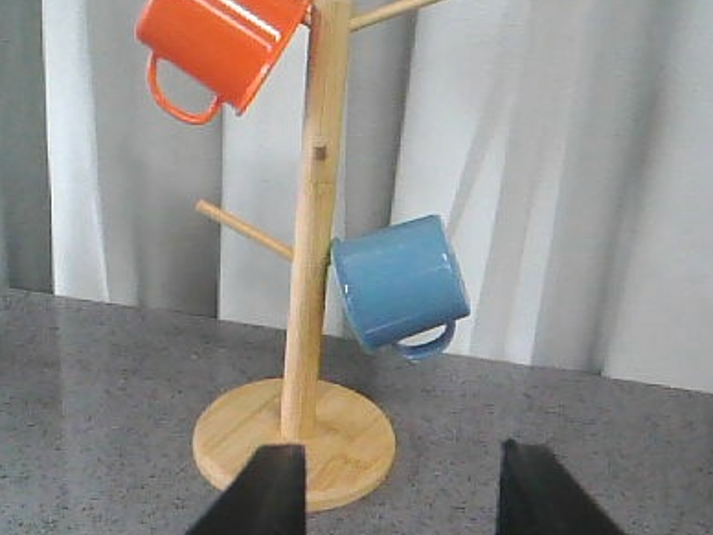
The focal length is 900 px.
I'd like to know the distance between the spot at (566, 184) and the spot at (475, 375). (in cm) That's roughly 16.4 centimetres.
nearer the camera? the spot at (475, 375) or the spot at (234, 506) The spot at (234, 506), by the look of it.
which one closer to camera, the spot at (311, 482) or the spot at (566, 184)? Going with the spot at (311, 482).
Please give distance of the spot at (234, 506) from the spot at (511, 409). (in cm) About 59.3 centimetres.
